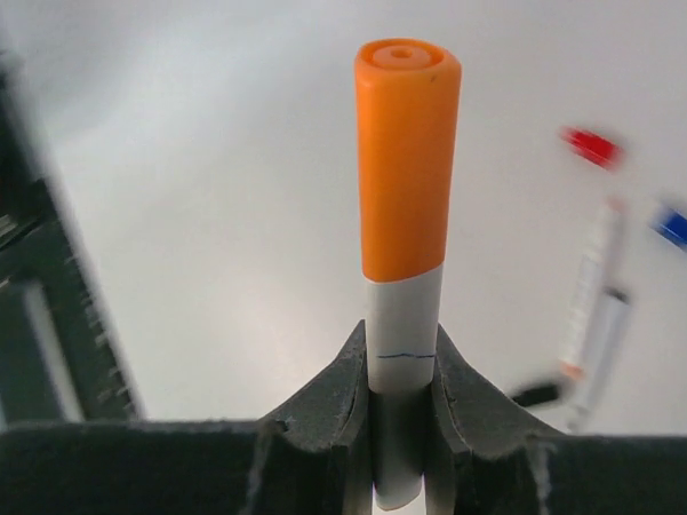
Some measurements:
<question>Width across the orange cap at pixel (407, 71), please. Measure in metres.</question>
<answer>0.011 metres</answer>
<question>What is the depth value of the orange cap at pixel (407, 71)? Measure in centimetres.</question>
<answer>5.4 centimetres</answer>
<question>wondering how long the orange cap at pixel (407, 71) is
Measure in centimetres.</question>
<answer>3.1 centimetres</answer>
